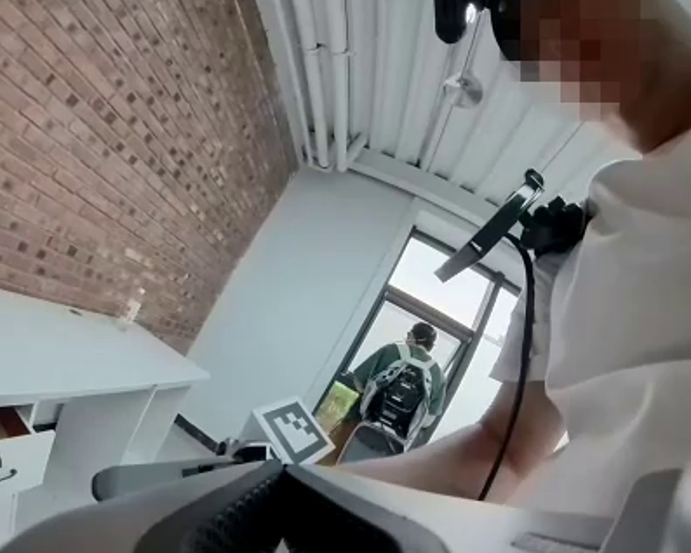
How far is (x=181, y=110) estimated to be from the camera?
3.467ft

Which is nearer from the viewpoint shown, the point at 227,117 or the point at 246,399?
the point at 227,117

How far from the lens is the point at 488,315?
7.887 feet

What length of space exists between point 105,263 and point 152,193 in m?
0.414

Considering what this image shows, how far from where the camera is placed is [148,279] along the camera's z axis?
1236 mm

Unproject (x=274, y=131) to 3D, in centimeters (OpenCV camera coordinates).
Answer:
(-47.9, -110.6, 187.4)

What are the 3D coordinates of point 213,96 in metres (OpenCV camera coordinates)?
(-0.628, -0.995, 1.200)

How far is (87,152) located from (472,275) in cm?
292.9

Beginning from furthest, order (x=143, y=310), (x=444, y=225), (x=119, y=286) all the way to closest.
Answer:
(x=444, y=225)
(x=143, y=310)
(x=119, y=286)

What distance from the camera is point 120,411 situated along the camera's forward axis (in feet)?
2.425

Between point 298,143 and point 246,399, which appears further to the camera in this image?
point 298,143

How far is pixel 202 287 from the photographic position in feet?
5.842

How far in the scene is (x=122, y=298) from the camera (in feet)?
3.555

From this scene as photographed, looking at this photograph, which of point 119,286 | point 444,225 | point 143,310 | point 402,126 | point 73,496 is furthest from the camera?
point 444,225

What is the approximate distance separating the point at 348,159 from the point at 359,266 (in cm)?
91.7

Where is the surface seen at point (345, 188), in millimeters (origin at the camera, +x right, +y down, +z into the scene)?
(15, -800, 2449)

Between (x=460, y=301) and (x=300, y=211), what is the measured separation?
1.688m

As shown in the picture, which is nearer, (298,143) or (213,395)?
(213,395)

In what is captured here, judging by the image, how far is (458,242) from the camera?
2541mm

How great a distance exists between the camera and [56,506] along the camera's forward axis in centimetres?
36.5

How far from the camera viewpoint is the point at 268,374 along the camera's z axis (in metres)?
1.866

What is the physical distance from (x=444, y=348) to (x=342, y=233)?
54.25 inches

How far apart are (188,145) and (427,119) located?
1.668m
